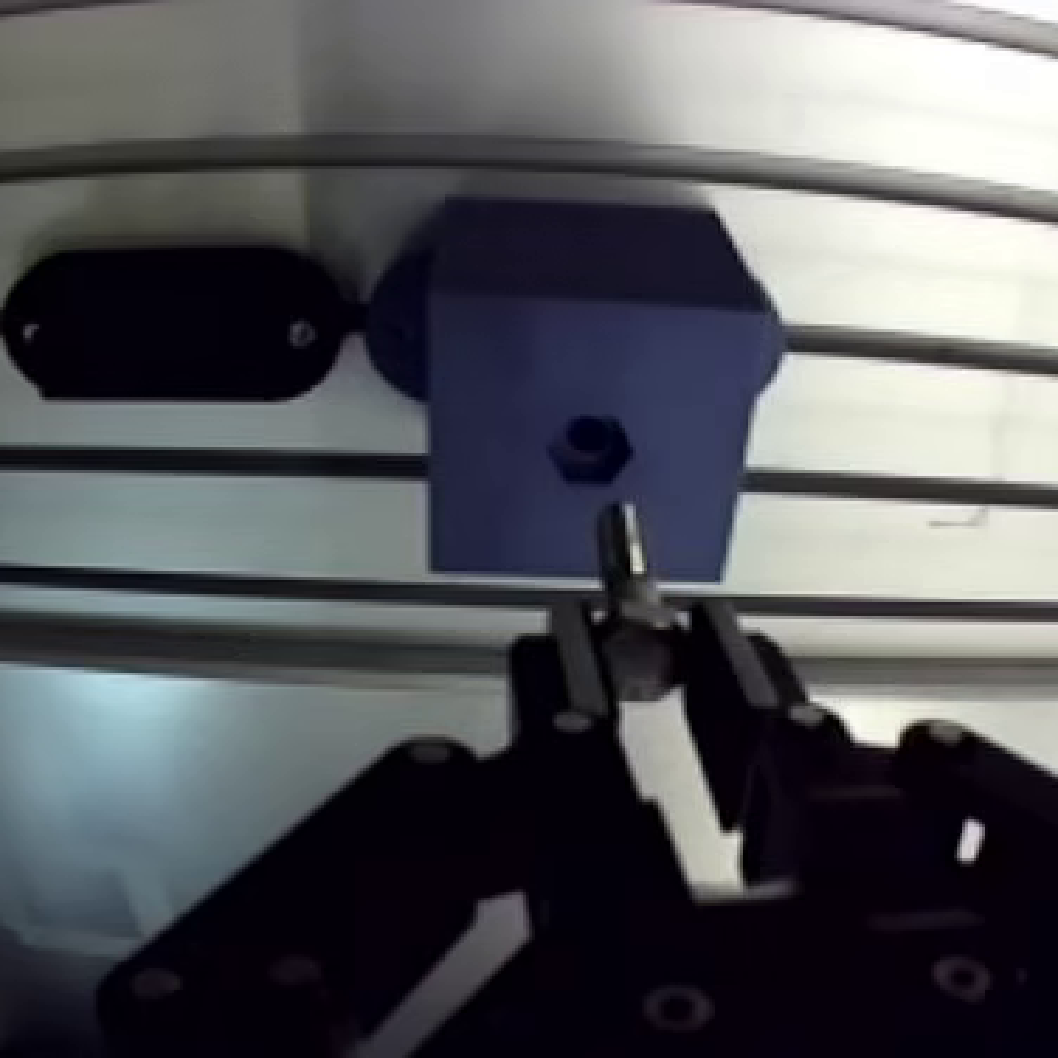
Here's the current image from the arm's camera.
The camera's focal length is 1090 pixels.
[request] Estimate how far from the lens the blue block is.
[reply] 0.237 meters
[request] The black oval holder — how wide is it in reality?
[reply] 0.045 meters
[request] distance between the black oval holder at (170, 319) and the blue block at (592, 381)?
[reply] 0.127 meters
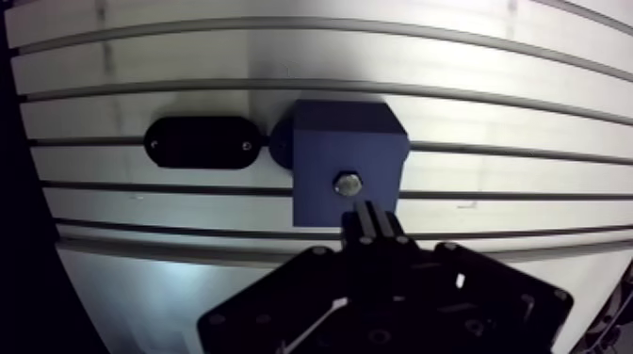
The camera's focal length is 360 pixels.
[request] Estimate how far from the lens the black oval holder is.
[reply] 0.291 meters
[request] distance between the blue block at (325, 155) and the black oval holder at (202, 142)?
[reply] 0.114 meters
